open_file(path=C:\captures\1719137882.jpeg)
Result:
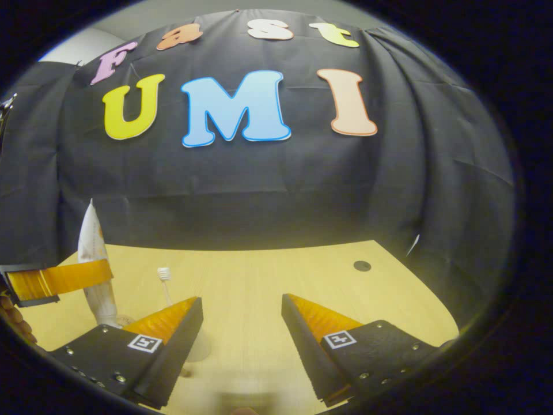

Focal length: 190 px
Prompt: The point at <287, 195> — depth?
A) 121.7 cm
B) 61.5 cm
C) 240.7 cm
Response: B) 61.5 cm

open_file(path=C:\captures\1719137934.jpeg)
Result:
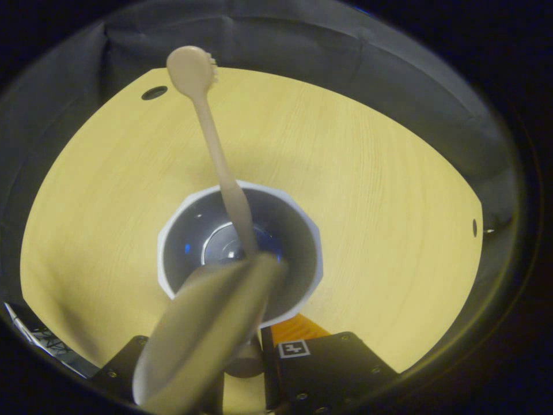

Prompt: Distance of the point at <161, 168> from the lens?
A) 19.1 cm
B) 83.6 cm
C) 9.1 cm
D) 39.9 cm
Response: A) 19.1 cm

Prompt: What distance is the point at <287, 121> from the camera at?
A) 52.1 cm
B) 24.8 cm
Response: B) 24.8 cm

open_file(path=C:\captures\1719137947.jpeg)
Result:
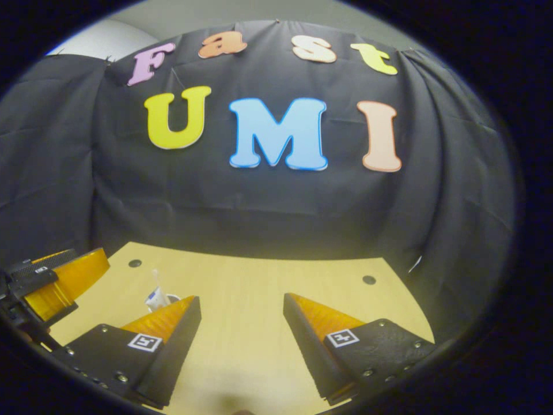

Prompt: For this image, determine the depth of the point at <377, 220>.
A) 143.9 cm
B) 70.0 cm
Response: B) 70.0 cm

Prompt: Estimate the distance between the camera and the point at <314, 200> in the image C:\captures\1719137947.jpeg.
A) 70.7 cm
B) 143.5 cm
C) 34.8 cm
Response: A) 70.7 cm

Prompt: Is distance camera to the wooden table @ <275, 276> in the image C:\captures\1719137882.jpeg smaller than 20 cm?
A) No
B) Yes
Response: A) No

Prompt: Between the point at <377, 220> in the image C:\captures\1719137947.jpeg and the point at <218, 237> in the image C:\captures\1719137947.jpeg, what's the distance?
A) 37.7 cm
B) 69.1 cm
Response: B) 69.1 cm

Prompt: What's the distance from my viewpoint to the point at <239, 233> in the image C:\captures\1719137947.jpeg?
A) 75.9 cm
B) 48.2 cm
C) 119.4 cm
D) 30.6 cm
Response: A) 75.9 cm

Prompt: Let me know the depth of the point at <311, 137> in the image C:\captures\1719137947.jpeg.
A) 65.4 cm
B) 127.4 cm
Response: A) 65.4 cm

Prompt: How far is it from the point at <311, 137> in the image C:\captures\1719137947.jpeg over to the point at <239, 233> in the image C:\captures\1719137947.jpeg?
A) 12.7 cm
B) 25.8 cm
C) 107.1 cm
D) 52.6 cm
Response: D) 52.6 cm

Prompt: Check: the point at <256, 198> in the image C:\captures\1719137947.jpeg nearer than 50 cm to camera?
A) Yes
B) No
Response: B) No

